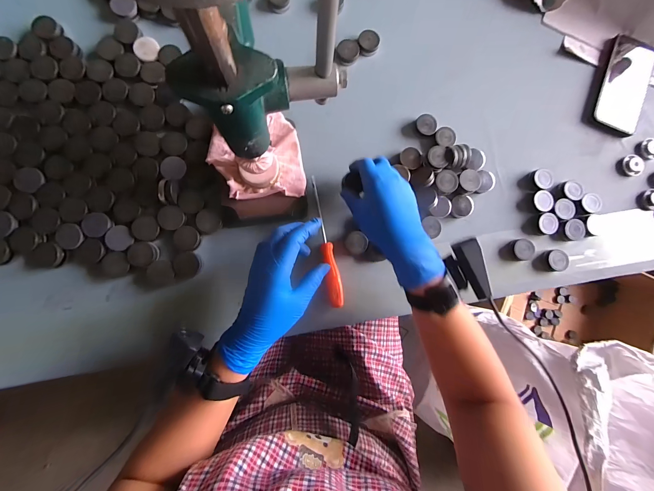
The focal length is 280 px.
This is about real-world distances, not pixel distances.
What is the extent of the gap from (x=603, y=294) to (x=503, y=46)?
1.201 m

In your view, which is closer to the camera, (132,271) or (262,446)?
(262,446)

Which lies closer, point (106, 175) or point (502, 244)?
point (106, 175)

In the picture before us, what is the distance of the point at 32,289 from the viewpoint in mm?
376

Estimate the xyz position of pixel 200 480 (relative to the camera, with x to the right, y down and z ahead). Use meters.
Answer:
(-0.119, 0.221, 0.263)

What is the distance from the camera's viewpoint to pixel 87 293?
1.225 feet

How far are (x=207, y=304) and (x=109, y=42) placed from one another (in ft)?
1.271

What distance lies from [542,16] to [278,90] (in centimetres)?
54.7

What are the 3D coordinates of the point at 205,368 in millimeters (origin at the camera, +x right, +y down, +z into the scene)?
(-130, 130, 298)

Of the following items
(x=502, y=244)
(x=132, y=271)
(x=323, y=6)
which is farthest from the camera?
(x=502, y=244)

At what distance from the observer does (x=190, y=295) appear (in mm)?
380

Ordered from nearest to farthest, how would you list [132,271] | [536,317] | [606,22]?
1. [132,271]
2. [606,22]
3. [536,317]

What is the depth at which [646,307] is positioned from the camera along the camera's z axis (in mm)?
1070

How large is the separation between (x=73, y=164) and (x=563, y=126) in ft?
2.449

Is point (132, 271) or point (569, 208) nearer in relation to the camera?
point (132, 271)

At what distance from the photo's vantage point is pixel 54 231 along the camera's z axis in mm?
363

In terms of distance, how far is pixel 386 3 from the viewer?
46.4 cm

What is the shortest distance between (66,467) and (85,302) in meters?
1.252

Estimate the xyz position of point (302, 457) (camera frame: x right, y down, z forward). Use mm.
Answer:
(-28, 239, 316)

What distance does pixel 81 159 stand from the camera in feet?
1.222

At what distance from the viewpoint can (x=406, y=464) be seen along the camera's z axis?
0.434m

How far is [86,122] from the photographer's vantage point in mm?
377

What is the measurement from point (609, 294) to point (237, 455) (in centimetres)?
150.4
